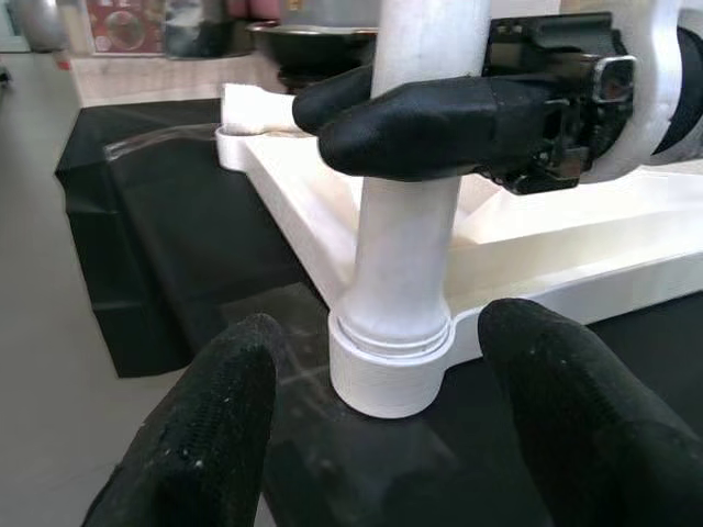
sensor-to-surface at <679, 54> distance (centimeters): 12.8
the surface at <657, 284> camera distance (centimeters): 26.7
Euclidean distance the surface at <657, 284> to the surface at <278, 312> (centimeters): 22.7
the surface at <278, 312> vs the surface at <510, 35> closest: surface at <510, 35>
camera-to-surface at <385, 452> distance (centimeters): 18.9
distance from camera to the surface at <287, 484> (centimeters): 17.3
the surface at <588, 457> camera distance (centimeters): 6.3
